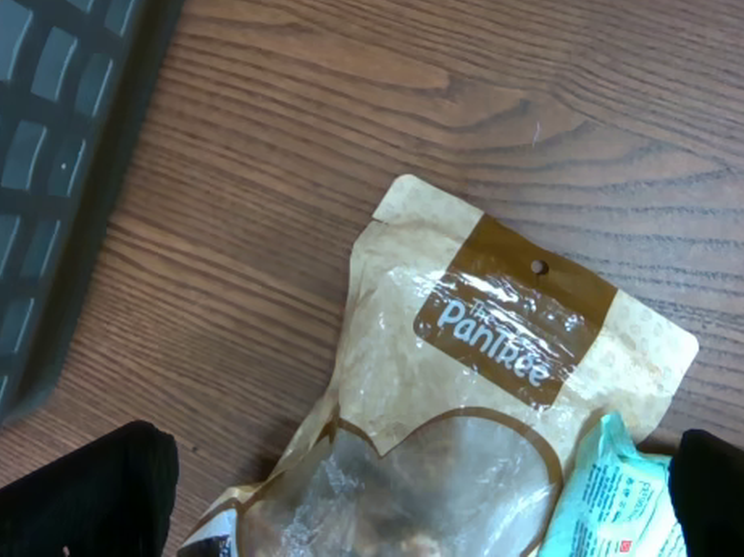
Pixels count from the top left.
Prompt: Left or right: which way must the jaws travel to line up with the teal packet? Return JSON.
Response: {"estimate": "right"}

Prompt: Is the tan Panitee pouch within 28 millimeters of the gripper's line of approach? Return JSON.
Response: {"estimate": false}

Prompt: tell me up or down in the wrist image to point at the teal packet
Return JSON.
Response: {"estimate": "down"}

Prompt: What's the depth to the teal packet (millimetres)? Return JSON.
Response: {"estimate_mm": 205}

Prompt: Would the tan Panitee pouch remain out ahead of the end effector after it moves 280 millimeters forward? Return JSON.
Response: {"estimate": false}

